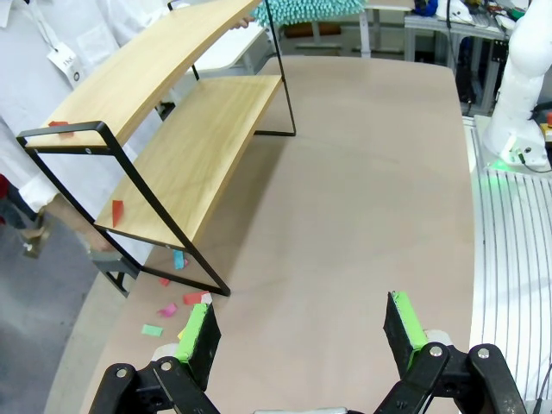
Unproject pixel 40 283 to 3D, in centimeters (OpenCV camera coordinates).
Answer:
(-166.4, 49.0, 167.7)

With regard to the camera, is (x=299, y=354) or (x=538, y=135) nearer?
(x=299, y=354)

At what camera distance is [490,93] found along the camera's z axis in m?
1.62

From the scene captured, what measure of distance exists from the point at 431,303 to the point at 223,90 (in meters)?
0.55

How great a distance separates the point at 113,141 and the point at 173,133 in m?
0.32

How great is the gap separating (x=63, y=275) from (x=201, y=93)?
70.22 inches

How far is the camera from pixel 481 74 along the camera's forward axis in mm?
1742

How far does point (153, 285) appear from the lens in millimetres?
548

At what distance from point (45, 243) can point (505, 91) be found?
271.1cm

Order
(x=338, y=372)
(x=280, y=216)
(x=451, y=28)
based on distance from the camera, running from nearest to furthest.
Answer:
(x=338, y=372), (x=280, y=216), (x=451, y=28)

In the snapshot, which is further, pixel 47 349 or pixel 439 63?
pixel 439 63

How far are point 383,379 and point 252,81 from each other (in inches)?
22.91

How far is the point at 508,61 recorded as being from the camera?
0.57 metres

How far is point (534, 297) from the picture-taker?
50.4 cm

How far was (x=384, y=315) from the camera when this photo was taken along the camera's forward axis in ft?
1.45

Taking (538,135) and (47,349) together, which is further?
(47,349)

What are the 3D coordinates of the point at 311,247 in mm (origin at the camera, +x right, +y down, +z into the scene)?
(54, 61, 535)

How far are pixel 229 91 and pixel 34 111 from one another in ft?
1.33

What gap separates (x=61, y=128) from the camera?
25.1 cm

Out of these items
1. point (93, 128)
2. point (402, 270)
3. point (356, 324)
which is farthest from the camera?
point (402, 270)

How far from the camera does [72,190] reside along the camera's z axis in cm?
56.6

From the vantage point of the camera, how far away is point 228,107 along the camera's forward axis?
1.819 feet

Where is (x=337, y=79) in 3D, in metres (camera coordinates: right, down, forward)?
(0.164, -0.380, 0.833)
